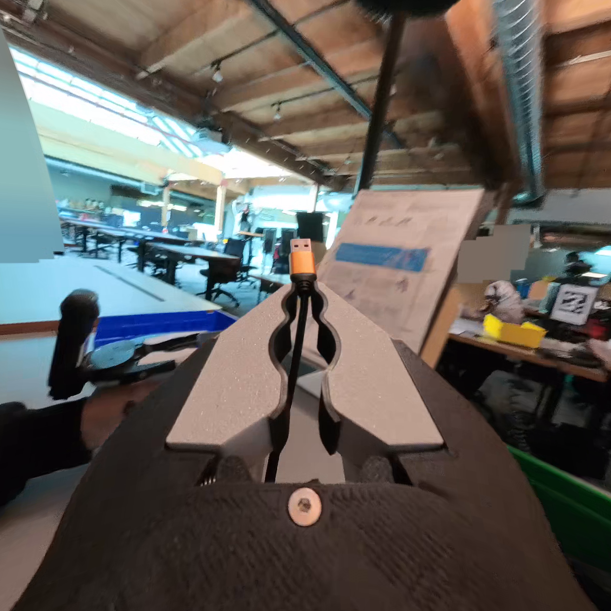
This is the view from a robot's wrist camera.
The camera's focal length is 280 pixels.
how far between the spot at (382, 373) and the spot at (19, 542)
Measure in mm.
roughly 402 mm
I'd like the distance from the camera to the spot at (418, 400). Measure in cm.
roughly 7.3 cm
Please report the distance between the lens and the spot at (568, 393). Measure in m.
roughly 2.022 m
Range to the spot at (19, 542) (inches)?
roughly 10.4 in
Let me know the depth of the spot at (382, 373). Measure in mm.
roughly 81 mm
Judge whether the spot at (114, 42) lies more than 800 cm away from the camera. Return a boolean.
false
